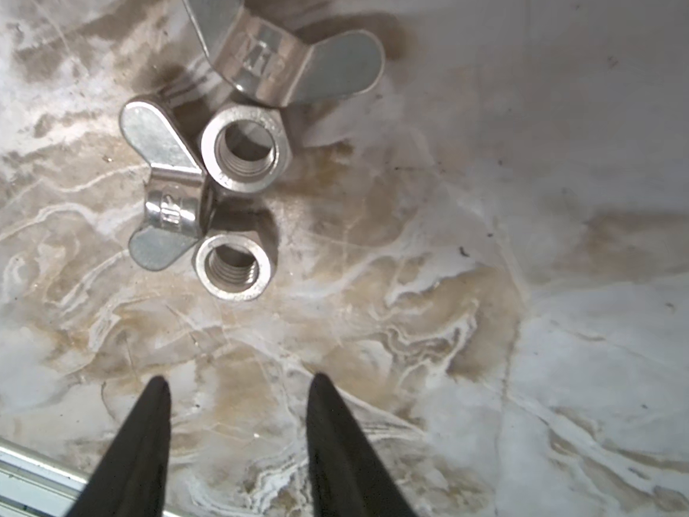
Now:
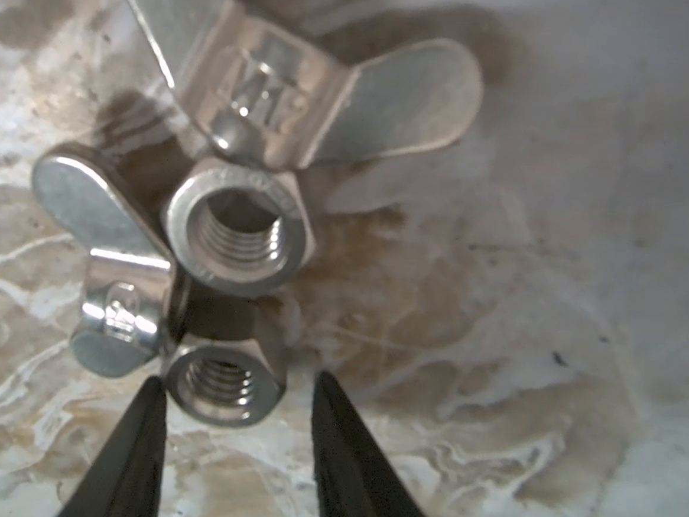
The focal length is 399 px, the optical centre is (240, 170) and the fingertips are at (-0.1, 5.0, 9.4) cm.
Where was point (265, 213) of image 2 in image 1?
[262, 147]
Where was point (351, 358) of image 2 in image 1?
[323, 257]
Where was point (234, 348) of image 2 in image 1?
[242, 235]
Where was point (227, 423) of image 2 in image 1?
[238, 304]
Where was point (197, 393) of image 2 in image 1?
[216, 277]
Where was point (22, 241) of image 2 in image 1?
[97, 173]
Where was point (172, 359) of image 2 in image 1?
[200, 248]
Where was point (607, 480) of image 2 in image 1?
[510, 353]
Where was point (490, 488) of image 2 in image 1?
[429, 365]
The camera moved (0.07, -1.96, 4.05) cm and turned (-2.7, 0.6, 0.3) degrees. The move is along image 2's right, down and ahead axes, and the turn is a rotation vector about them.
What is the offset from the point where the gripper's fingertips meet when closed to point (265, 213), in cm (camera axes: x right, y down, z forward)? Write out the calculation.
Same point in image 1: (262, 147)
Lens distortion: small
Corrected for the turn = (262, 147) rotated by (2.7, -0.6, -0.3) degrees = (258, 128)
Disparity in y = 128 - 213 = -85 px
Pixels from centre = 128 - 170 = -42 px
Depth = (focal length * move down - pixels from centre * move ahead) / disparity = (399 * (-1.96) - (-42) * 4.05) / (-85) = (-782.04 - (-170.1)) / (-85) = -611.94 / (-85) = 7.2 cm
Right of the camera = (x - centre x) * depth / focal length = (265 - 240) * 7.2 / 399 = 0.5 cm
Down from the camera = (y - centre y) * depth / focal length = (213 - 170) * 7.2 / 399 = 0.8 cm
From the fingertips = (right, down, depth) - fingertips = (0.5, 0.8, 7.2) - (-0.1, 5.0, 9.4) = (0.6, -4.2, -2.2) cm
If I closed now, would that point be between the fingertips? no
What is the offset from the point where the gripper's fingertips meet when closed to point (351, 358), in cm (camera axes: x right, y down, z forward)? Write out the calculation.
Same point in image 1: (323, 257)
Lens distortion: small
Corrected for the turn = (323, 257) rotated by (2.7, -0.6, -0.3) degrees = (318, 237)
Disparity in y = 237 - 358 = -121 px
Pixels from centre = 237 - 170 = 67 px
Depth = (focal length * move down - pixels from centre * move ahead) / disparity = (399 * (-1.96) - 67 * 4.05) / (-121) = (-782.04 - 271.35) / (-121) = -1053.39 / (-121) = 8.7 cm
Right of the camera ≈ 2.4 cm
Down from the camera ≈ 3.8 cm
From the fingertips = (right, down, depth) - fingertips = (2.4, 3.8, 8.7) - (-0.1, 5.0, 9.4) = (2.5, -1.2, -0.7) cm
If I closed now, would that point be between the fingertips? maybe
